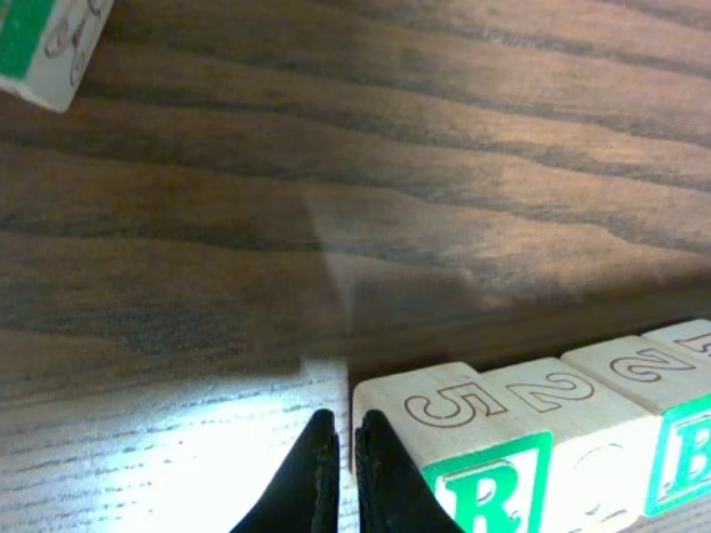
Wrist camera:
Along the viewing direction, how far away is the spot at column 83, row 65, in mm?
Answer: Roughly 78 mm.
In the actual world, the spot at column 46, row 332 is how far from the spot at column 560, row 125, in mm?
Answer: Around 121 mm, point to point.
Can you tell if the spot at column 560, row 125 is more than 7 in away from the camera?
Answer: no
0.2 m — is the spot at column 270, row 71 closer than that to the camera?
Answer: yes
